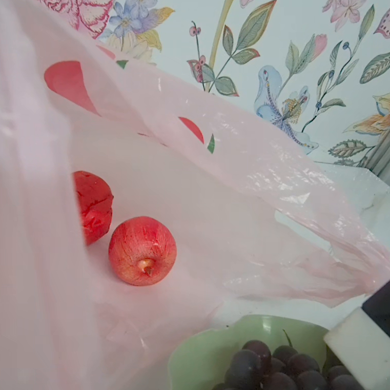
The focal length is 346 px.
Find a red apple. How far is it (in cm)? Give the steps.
Pixel: (142, 250)
Edge pixels: (142, 216), (142, 286)
Size in the image = 286 − 216 = 70 px
Actual size ≈ 6.0 cm
Distance from the camera = focal length × actual size / size in the image = 346 × 6.0 / 70 = 29.7 cm
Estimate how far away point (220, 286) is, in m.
0.360
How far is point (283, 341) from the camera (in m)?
0.252
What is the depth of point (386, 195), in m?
0.680
